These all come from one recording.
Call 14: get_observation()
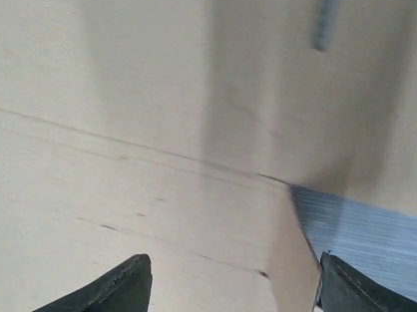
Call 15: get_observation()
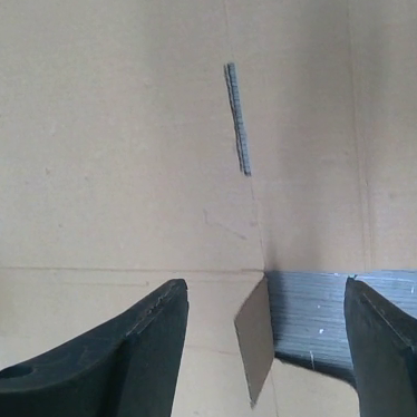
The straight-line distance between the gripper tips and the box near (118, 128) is 16.2 cm.
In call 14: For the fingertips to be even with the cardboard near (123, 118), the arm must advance 7.2 cm.
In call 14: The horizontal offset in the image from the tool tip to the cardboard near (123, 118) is 5.2 cm left.
